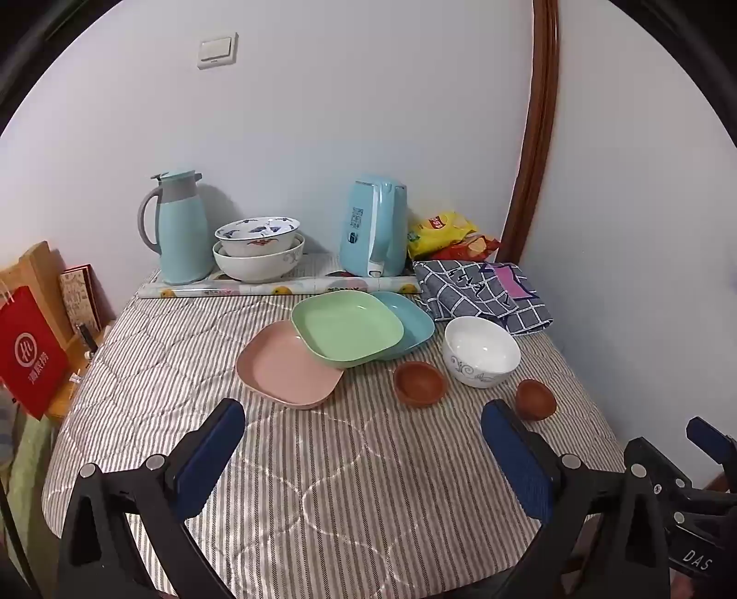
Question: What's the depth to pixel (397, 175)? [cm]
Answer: roughly 61.2 cm

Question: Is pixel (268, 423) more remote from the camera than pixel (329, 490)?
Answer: yes

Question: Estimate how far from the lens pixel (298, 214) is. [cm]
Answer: roughly 62.7 cm

